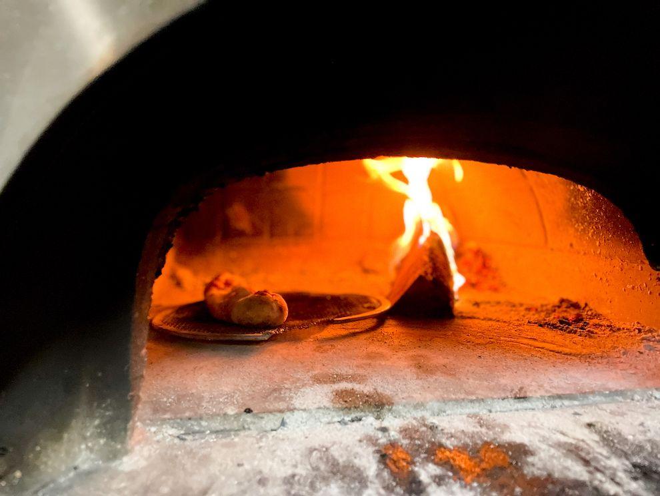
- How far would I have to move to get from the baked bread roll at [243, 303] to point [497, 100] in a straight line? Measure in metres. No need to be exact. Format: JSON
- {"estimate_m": 0.41}
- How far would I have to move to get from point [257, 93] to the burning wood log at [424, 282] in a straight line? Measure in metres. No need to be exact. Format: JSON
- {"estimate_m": 0.49}
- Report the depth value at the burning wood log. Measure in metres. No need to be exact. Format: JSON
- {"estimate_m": 0.85}
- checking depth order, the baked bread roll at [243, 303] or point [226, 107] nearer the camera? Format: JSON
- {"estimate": "point [226, 107]"}
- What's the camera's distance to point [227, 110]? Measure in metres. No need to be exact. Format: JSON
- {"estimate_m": 0.44}
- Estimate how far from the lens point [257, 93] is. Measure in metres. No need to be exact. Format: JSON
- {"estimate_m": 0.44}
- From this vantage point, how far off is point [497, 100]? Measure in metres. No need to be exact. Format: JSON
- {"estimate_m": 0.47}
